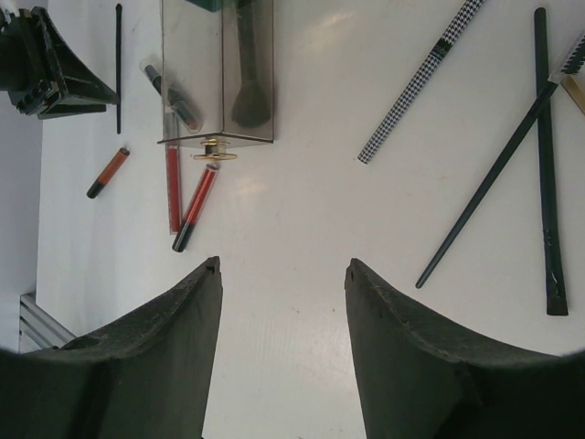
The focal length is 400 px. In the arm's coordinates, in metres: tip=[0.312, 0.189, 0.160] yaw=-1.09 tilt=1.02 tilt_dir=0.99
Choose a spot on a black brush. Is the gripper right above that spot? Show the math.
Black brush: pixel (576, 58)
Spot straight below the gripper: (426, 234)
Gap right in the image ≈ 0.081 m
Gap up in the image ≈ 0.097 m
Image right, in the arm's axes = (cos(yaw), sin(yaw)) = (cos(-1.09), sin(-1.09)) = (0.462, -0.887)
Image up, in the arm's axes = (-sin(yaw), cos(yaw)) = (0.887, 0.462)
Move = gap right * image right + gap up * image up = 0.081 * (0.462, -0.887) + 0.097 * (0.887, 0.462) = (0.123, -0.027) m
New position = tip + move = (0.312, 0.189) + (0.123, -0.027) = (0.435, 0.162) m
Length of the move = sqrt(0.123^2 + (-0.027)^2) = 0.126 m
Lined up (within 0.02 m)? 0.126 >= 0.02, so no
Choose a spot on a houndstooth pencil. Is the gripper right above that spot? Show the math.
Houndstooth pencil: pixel (420, 78)
Spot straight below the gripper: (426, 234)
Gap right in the image ≈ -0.005 m
Gap up in the image ≈ 0.105 m
Image right, in the arm's axes = (cos(yaw), sin(yaw)) = (cos(-1.09), sin(-1.09)) = (0.462, -0.887)
Image up, in the arm's axes = (-sin(yaw), cos(yaw)) = (0.887, 0.462)
Move = gap right * image right + gap up * image up = -0.005 * (0.462, -0.887) + 0.105 * (0.887, 0.462) = (0.091, 0.053) m
New position = tip + move = (0.312, 0.189) + (0.091, 0.053) = (0.403, 0.242) m
Length of the move = sqrt(0.091^2 + 0.053^2) = 0.105 m
Lined up (within 0.02 m)? 0.105 >= 0.02, so no
